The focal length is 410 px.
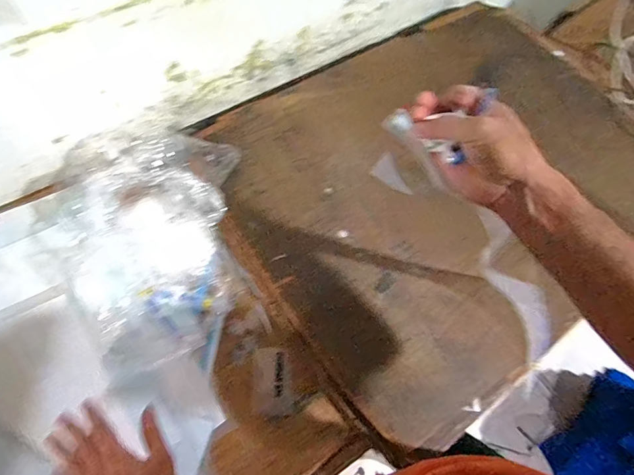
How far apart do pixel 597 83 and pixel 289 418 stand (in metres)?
0.908

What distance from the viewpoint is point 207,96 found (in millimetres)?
749

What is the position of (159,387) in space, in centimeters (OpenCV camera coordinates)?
(-22.0, 20.9, 55.6)

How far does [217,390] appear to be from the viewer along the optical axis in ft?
1.901

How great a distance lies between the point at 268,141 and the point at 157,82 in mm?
209

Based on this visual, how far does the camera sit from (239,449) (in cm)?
55.4

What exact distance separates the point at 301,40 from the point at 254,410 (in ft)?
2.202

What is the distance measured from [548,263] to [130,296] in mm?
556

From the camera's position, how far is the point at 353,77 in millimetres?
807

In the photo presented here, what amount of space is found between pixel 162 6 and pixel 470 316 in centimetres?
63.0

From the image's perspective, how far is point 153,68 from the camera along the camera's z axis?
0.622 m

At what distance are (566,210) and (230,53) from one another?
0.568 meters

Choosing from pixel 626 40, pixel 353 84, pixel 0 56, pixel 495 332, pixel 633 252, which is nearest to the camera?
pixel 633 252

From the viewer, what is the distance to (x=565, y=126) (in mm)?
926

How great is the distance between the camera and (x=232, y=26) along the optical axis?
2.139ft

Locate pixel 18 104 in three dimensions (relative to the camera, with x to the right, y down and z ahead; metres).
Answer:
(-0.408, -0.181, 0.530)

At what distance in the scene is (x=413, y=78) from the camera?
0.806 meters

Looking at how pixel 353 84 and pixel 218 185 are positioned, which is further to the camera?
pixel 353 84

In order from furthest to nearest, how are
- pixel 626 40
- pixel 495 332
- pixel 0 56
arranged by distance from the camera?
pixel 626 40
pixel 495 332
pixel 0 56

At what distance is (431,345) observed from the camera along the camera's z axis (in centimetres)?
61.9

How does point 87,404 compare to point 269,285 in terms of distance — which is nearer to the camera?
point 87,404

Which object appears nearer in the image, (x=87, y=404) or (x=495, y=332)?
(x=87, y=404)

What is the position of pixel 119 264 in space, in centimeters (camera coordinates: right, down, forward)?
(-31.6, 4.3, 63.2)
